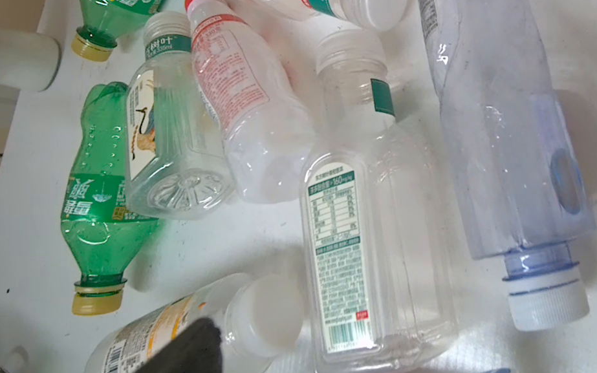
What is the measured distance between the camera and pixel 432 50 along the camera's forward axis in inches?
7.70

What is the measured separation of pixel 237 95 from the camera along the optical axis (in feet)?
0.911

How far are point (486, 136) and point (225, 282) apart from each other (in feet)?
0.610

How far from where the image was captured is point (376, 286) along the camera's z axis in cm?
20.0

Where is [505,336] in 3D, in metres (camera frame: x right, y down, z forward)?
(0.102, 0.071, 0.212)

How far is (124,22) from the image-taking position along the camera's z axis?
0.461 m

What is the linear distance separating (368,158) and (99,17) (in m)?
0.347

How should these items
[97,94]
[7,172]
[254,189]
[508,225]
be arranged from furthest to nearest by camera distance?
[7,172] > [97,94] > [254,189] > [508,225]

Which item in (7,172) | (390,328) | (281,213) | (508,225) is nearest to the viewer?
(508,225)

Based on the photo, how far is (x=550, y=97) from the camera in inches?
6.56

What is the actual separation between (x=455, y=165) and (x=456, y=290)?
76 mm

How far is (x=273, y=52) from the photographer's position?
317mm

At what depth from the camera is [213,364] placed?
0.365 feet

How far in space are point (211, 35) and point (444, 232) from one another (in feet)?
0.656

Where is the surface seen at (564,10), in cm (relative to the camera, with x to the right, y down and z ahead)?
(13.5, -8.3, 18.8)

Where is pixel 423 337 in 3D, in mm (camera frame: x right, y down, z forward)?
(57, 64, 204)

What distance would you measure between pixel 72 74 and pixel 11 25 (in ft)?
0.681

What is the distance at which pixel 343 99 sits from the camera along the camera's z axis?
23.6cm

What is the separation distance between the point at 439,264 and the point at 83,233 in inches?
10.93

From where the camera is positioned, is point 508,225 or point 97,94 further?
point 97,94

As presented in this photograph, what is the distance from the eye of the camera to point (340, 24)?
0.299 meters

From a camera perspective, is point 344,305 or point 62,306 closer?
point 344,305

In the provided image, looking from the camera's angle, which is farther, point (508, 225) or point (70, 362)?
point (70, 362)
